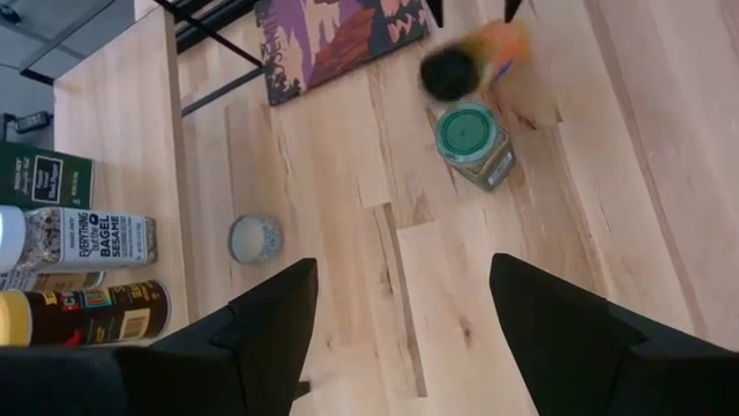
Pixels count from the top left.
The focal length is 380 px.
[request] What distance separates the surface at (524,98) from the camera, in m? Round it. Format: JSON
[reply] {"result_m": 0.35}
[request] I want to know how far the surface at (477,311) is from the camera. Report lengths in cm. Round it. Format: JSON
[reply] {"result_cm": 35}
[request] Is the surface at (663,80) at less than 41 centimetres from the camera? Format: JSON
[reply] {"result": true}
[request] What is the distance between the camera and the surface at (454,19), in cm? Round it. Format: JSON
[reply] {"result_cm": 39}
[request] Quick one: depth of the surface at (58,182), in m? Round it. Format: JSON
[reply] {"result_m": 0.36}
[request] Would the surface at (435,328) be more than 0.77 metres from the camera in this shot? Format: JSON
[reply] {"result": false}
